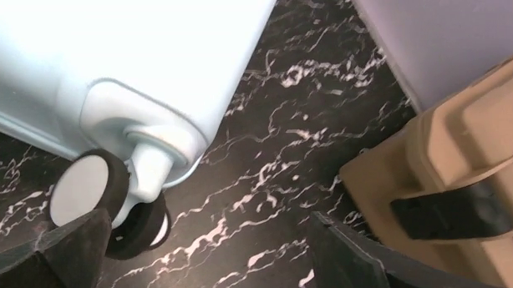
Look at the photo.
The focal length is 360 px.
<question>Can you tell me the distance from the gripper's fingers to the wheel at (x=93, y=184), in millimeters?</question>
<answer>83 mm.</answer>
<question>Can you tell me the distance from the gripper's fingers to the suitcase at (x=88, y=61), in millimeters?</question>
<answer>110 mm.</answer>
